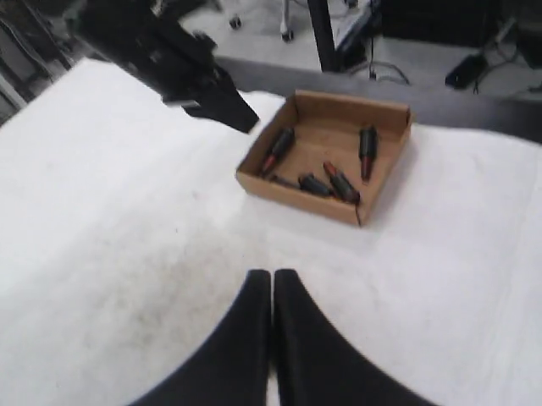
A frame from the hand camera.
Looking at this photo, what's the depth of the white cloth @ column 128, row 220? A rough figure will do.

53 cm

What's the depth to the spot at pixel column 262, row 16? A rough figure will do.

222 cm

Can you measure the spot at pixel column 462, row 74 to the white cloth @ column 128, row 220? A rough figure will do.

140 cm

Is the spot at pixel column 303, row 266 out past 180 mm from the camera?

yep

